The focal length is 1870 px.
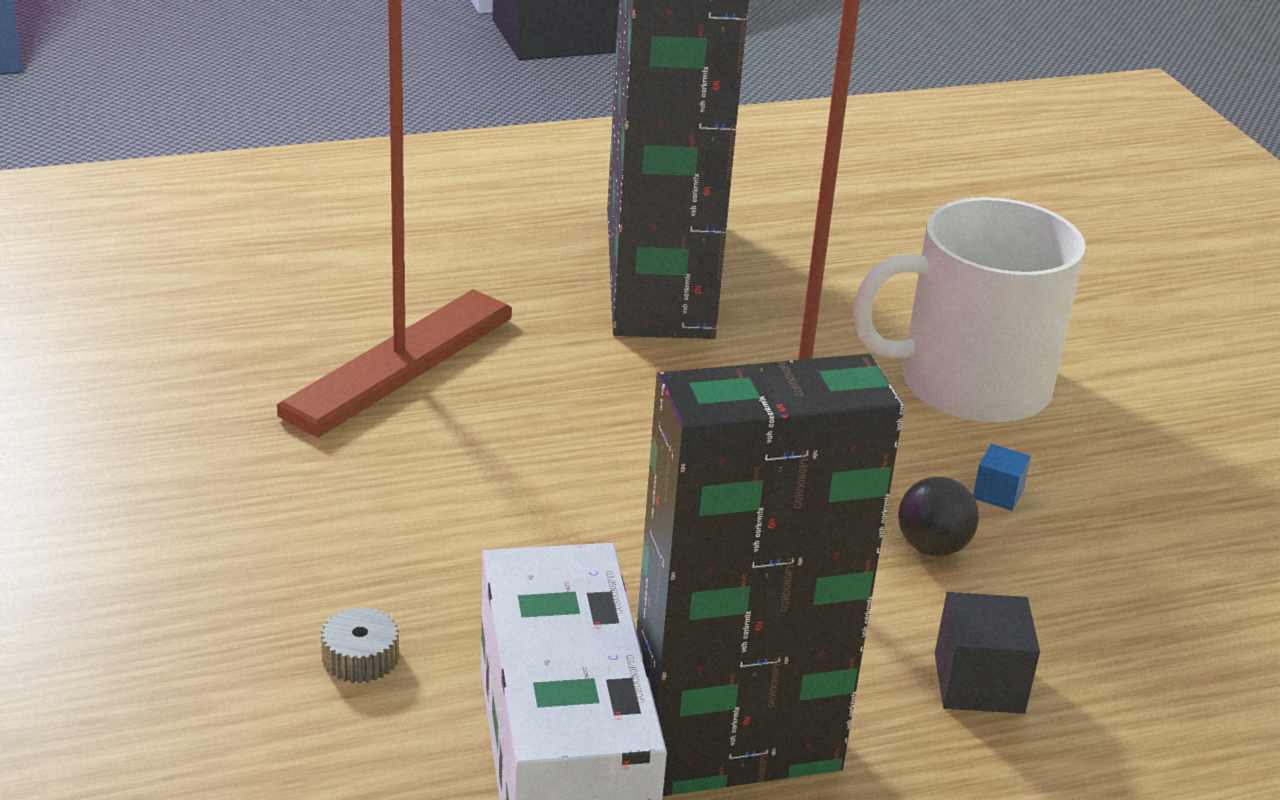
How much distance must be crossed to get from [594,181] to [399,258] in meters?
0.27

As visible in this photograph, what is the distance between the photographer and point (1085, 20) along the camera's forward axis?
350.2cm

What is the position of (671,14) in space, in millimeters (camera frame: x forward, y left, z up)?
(978, -16, 202)

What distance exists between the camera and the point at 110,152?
2827mm

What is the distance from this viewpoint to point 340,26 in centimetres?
327.1

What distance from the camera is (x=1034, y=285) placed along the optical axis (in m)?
0.99

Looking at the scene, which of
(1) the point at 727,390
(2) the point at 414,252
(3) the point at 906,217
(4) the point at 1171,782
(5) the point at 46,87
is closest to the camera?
(1) the point at 727,390

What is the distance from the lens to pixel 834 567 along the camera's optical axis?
738 mm

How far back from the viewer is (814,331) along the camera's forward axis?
85.4 cm

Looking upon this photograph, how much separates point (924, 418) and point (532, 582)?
326mm

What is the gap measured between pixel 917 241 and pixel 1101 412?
0.20 metres

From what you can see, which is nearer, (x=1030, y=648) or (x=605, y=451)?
(x=1030, y=648)

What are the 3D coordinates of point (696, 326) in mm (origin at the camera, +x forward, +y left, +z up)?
(1086, -33, 43)

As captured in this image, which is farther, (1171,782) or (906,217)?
(906,217)

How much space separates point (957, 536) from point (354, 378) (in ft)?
1.10

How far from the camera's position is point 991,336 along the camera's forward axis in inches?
39.66

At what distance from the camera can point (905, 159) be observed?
1304 millimetres

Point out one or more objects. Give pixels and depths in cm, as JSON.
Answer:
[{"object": "mug", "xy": [983, 313], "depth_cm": 100.1}, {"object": "box", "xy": [566, 678], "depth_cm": 74.3}]
